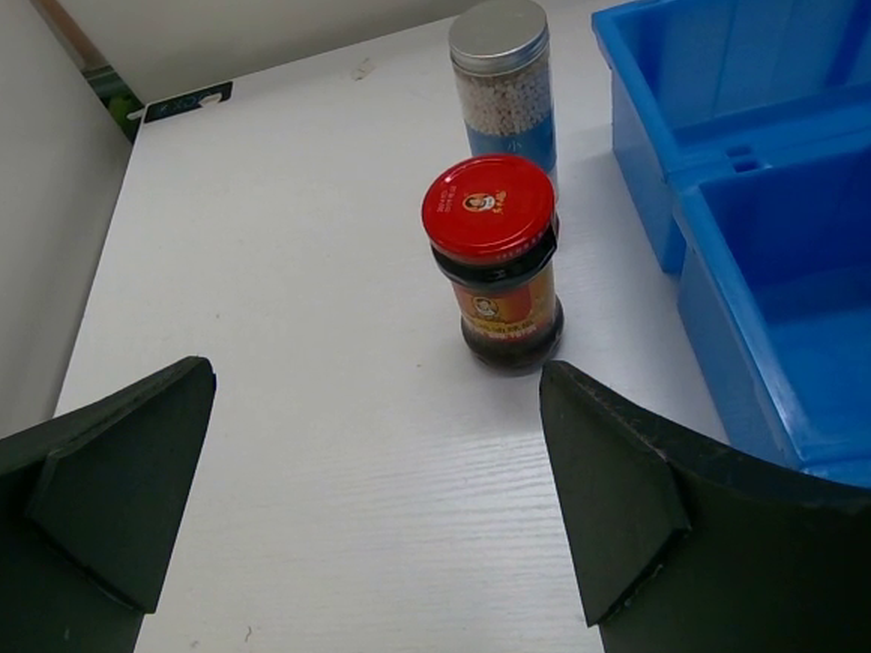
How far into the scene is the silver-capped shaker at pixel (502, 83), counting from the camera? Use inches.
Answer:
About 13.6 in
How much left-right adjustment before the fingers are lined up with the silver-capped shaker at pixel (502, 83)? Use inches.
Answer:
Right 2.6 in
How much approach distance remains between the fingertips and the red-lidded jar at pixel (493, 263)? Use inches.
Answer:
About 4.5 in
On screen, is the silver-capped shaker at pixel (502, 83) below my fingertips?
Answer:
No
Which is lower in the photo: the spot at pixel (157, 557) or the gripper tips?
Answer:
The spot at pixel (157, 557)
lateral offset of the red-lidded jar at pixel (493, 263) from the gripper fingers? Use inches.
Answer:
Right 2.1 in
